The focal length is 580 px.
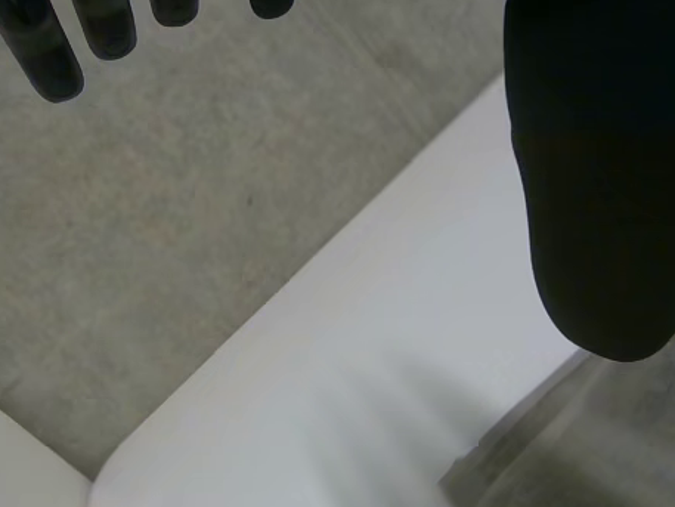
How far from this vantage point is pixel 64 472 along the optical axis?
61.9 centimetres

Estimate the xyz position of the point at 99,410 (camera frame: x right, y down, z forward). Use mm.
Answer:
(-275, 181, 652)

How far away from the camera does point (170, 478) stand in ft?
1.71

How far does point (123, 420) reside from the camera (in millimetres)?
661

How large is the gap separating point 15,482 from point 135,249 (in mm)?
258

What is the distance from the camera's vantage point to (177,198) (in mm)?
635

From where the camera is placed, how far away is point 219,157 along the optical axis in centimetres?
64.1

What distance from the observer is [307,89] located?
0.66 metres

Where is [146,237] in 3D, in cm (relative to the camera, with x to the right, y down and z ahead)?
(-21.3, -1.8, 63.3)

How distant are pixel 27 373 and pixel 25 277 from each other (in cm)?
10.9

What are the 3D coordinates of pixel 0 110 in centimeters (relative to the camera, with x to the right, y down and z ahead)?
(-34.7, -14.8, 56.6)

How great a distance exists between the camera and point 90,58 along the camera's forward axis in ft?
1.91

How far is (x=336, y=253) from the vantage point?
0.65 m

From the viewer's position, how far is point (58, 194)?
23.52 inches

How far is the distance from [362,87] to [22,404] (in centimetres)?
52.8

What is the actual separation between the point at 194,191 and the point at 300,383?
265mm

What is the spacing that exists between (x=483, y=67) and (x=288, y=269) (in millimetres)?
343

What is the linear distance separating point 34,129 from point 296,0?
316 millimetres
